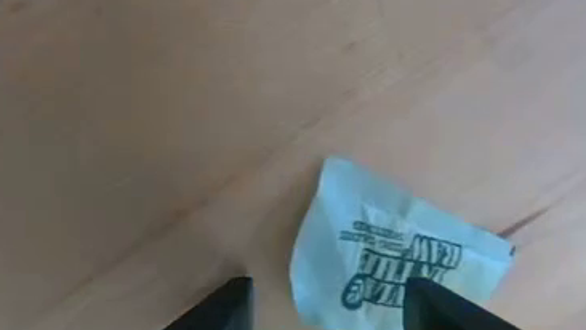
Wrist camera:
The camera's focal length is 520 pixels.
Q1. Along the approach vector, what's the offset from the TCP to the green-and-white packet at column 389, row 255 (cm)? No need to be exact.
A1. 1 cm

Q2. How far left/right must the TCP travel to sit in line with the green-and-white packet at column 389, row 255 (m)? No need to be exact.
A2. right: 0.02 m

